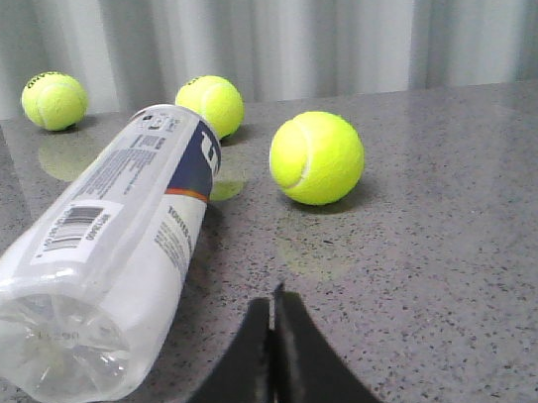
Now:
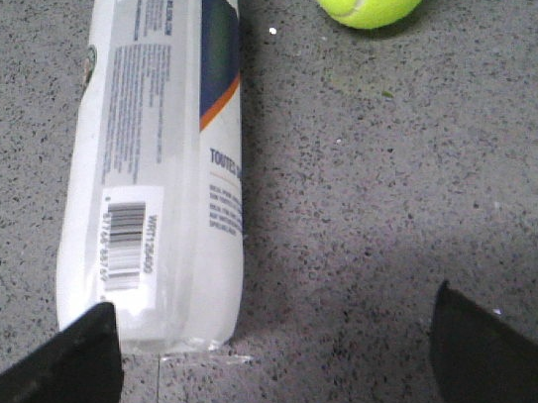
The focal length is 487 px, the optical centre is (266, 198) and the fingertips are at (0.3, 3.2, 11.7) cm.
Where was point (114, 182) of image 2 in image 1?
[83, 198]
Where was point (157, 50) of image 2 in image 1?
[145, 152]
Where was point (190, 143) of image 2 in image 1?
[155, 194]
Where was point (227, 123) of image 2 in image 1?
[188, 204]
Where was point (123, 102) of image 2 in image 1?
[109, 168]
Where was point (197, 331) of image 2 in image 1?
[118, 306]
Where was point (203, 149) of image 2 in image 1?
[164, 202]
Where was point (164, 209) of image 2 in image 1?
[119, 214]
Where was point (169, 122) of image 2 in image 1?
[141, 180]
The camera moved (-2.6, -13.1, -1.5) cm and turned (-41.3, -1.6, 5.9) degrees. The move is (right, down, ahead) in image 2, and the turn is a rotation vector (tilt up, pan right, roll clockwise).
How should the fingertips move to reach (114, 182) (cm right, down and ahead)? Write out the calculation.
Same point in image 1: (83, 198)
Lens distortion: small
With the camera's turn undone = (83, 198) rotated by (41.3, 1.6, -5.9) degrees = (25, -197)
Disparity in y = -197 − 182 = -379 px
Pixels from centre = -197 − 198 = -395 px
Depth = (focal length × move down − pixels from centre × move ahead) ÷ disparity = (487 × (-13.1) − (-395) × (-1.5)) ÷ (-379) = (-6379.7 − 592.5) ÷ (-379) = -6972.2 ÷ (-379) = 18.4 cm
Right of the camera = (x − centre x) × depth ÷ focal length = (114 − 266) × 18.4 ÷ 487 = -5.7 cm
Down from the camera = (y − centre y) × depth ÷ focal length = (182 − 198) × 18.4 ÷ 487 = -0.6 cm
Offset = (right, down, depth) − fingertips = (-5.7, -0.6, 18.4) − (0.3, 3.2, 11.7) = (-6.0, -3.8, 6.7) cm
Between the fingers? no
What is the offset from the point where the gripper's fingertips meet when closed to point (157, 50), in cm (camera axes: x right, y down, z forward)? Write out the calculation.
Same point in image 1: (145, 152)
Lens distortion: small
With the camera's turn undone = (145, 152) rotated by (41.3, 1.6, -5.9) degrees = (81, -293)
Disparity in y = -293 − 50 = -343 px
Pixels from centre = -293 − 198 = -491 px
Depth = (focal length × move down − pixels from centre × move ahead) ÷ disparity = (487 × (-13.1) − (-491) × (-1.5)) ÷ (-343) = (-6379.7 − 736.5) ÷ (-343) = -7116.2 ÷ (-343) = 20.7 cm
Right of the camera = (x − centre x) × depth ÷ focal length = (157 − 266) × 20.7 ÷ 487 = -4.6 cm
Down from the camera = (y − centre y) × depth ÷ focal length = (50 − 198) × 20.7 ÷ 487 = -6.3 cm
Offset = (right, down, depth) − fingertips = (-4.6, -6.3, 20.7) − (0.3, 3.2, 11.7) = (-4.9, -9.5, 9.0) cm
Between the fingers? no
